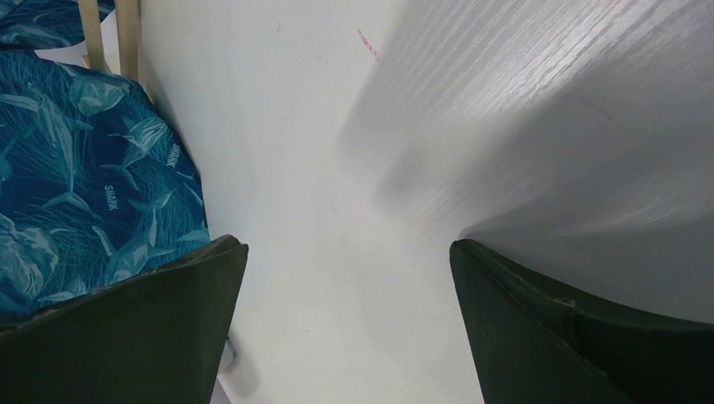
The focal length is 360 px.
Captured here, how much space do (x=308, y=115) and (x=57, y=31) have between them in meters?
0.31

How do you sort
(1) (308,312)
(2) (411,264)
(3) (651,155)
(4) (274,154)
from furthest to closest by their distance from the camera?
(1) (308,312), (4) (274,154), (2) (411,264), (3) (651,155)

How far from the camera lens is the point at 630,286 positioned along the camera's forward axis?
0.350 ft

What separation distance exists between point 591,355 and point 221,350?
0.11 m

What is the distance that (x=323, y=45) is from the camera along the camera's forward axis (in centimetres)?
16.8

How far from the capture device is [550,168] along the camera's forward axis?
0.368 feet

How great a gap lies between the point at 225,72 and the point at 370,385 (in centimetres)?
23.9

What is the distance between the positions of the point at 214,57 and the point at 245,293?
0.25m

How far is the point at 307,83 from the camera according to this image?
186 mm

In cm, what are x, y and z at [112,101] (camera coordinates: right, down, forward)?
(-22.3, -9.1, 33.2)

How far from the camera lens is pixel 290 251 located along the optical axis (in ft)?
0.90

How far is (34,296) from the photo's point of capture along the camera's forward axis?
1.076 ft

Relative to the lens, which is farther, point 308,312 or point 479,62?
point 308,312

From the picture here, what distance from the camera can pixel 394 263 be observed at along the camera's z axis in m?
0.19

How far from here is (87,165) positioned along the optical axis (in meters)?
0.35

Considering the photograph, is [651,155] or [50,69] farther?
[50,69]

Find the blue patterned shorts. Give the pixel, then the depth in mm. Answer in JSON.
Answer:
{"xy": [76, 185], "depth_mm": 339}

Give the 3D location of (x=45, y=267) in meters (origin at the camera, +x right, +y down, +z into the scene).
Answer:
(-0.278, 0.060, 0.324)
